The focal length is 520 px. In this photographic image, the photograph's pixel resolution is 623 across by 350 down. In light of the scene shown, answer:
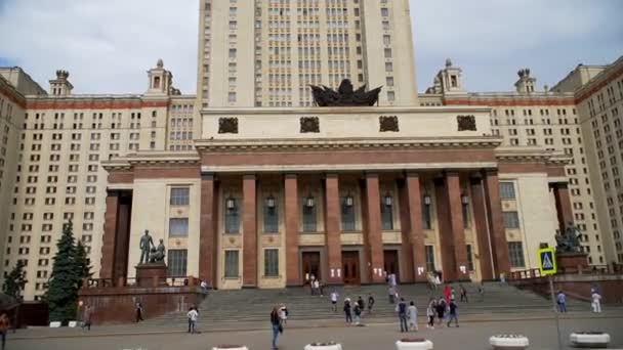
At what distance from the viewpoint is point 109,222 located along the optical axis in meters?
45.5

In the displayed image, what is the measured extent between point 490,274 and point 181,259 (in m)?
25.8

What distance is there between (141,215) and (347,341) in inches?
1206

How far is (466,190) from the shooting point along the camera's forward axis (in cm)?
4666

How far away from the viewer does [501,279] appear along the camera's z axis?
40.5 m

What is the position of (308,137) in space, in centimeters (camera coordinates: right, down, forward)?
(-22, -317, 4397)

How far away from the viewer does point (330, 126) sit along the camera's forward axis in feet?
149

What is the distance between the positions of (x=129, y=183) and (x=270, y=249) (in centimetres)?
1444

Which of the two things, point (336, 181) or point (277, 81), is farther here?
point (277, 81)

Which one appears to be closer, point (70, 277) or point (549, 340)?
point (549, 340)

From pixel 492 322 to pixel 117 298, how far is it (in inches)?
901

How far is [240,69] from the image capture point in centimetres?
7700

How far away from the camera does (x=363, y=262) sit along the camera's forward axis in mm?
43906

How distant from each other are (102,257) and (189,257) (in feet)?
24.6

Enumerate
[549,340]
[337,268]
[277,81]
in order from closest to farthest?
[549,340] < [337,268] < [277,81]

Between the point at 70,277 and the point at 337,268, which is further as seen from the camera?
the point at 70,277

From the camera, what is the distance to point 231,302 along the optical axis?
116 feet

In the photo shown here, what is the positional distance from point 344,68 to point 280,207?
3901 cm

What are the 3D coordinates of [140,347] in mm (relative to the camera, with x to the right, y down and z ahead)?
(-6074, 6147, 18469)

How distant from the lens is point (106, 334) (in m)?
25.1

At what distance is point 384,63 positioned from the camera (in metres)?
77.9

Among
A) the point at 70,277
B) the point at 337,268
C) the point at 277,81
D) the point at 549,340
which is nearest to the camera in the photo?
the point at 549,340

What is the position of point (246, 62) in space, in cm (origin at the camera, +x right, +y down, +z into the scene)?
(-966, -1665, 7700)
